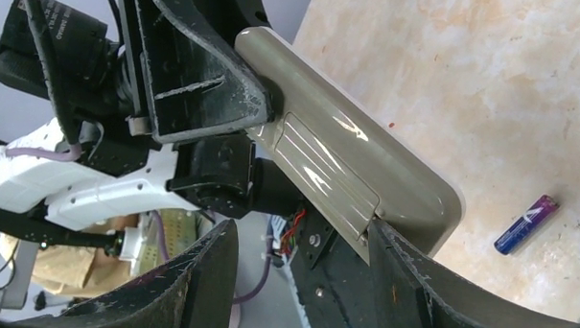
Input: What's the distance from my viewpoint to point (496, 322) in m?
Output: around 0.062 m
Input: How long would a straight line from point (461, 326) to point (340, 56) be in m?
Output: around 0.473 m
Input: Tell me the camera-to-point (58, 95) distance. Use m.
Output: around 0.289 m
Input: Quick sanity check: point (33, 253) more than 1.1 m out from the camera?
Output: no
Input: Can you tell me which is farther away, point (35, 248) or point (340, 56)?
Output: point (35, 248)
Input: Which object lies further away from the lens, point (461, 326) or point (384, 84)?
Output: point (384, 84)
